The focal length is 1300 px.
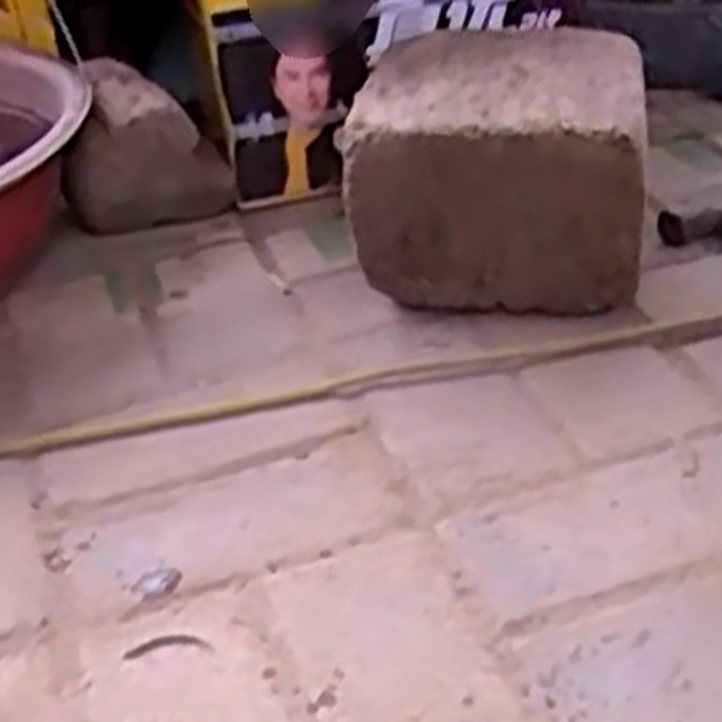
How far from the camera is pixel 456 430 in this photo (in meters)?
0.748

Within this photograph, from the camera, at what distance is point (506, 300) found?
0.826 m

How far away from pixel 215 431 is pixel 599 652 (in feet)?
0.967

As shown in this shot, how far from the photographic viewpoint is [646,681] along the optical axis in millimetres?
586

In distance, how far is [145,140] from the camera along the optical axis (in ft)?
3.069

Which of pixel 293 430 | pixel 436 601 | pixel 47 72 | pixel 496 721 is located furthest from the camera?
pixel 47 72

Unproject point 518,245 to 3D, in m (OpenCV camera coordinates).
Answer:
(0.097, -0.071, 0.796)

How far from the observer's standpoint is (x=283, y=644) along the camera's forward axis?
25.05 inches

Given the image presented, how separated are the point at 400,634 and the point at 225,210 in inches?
18.62

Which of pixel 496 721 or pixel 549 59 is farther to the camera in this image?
pixel 549 59

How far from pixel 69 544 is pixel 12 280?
24.1 centimetres

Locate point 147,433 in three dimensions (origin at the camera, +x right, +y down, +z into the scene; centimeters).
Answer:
(-13.0, 4.4, 79.9)

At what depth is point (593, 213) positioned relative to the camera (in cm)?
77.7

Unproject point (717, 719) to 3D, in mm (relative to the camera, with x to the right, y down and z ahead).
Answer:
(158, 159, 569)

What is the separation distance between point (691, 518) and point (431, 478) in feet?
0.466

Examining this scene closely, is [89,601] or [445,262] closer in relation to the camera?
[89,601]

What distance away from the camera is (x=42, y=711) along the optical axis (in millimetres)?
623

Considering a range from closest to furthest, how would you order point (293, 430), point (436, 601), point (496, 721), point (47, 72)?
point (496, 721) < point (436, 601) < point (293, 430) < point (47, 72)

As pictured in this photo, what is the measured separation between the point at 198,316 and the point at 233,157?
157 millimetres

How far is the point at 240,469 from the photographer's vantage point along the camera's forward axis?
2.490 feet

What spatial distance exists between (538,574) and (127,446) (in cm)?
27.3

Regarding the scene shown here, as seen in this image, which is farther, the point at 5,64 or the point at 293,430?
the point at 5,64

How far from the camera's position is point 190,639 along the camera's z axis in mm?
648
